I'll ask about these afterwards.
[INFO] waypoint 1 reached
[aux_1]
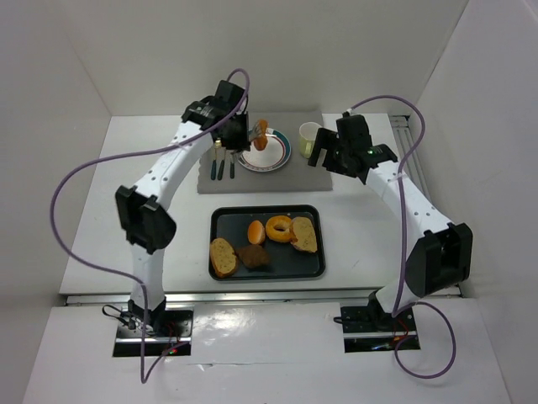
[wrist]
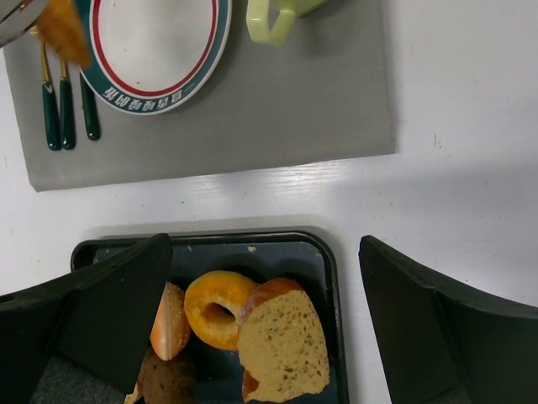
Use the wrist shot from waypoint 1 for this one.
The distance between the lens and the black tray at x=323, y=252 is 33.0 cm.
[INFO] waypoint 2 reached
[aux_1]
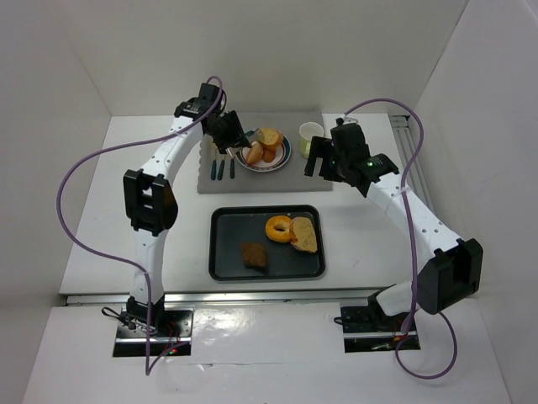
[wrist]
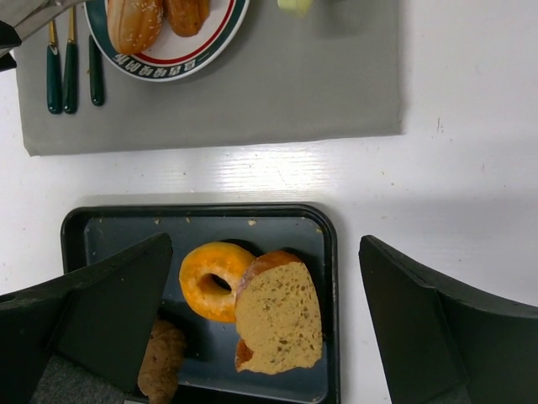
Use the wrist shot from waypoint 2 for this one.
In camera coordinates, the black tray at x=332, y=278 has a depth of 32.0 cm.
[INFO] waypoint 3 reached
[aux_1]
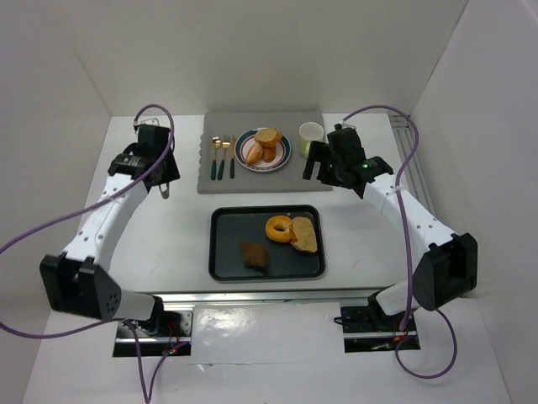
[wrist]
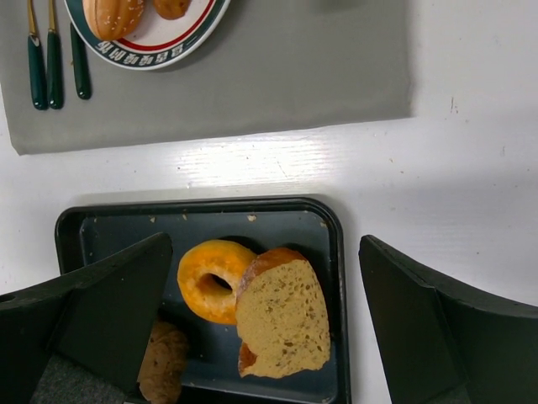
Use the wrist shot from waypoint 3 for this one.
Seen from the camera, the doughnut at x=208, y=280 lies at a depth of 34.2 cm.
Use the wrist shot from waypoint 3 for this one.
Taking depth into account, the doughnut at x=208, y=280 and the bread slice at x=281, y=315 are 9.1 cm apart.
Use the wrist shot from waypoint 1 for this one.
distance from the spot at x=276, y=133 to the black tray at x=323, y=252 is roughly 12.7 cm
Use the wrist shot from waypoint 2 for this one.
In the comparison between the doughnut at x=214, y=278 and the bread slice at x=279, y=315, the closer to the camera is the bread slice.
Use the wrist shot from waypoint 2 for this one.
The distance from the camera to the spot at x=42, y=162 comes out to 43.6 cm.
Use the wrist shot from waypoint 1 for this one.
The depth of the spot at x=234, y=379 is 38.8 cm.
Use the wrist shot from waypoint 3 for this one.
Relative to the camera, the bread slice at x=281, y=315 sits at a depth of 29.5 cm.
